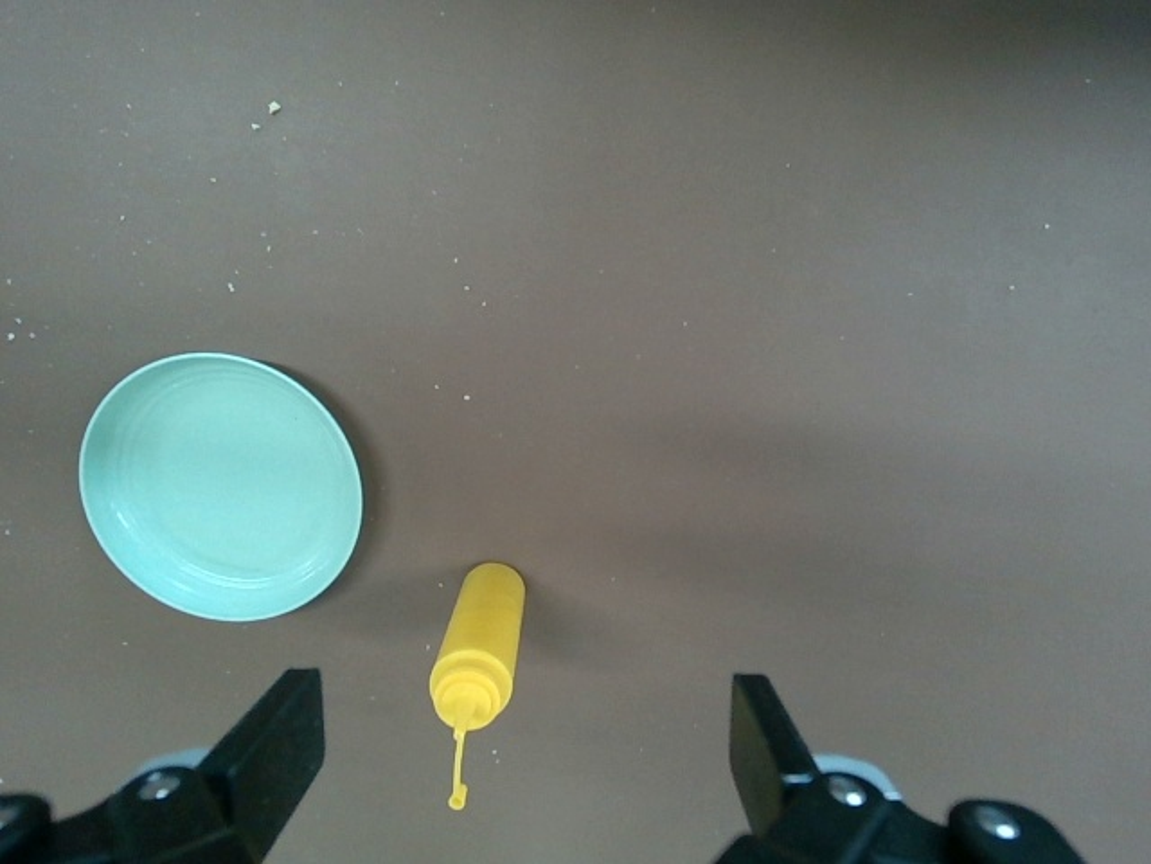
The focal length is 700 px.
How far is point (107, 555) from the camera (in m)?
0.53
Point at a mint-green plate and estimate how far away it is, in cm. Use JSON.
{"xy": [222, 494], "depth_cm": 51.0}
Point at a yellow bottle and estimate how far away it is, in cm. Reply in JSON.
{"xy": [473, 674], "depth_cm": 38.8}
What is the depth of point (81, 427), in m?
0.50
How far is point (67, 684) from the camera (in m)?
0.55
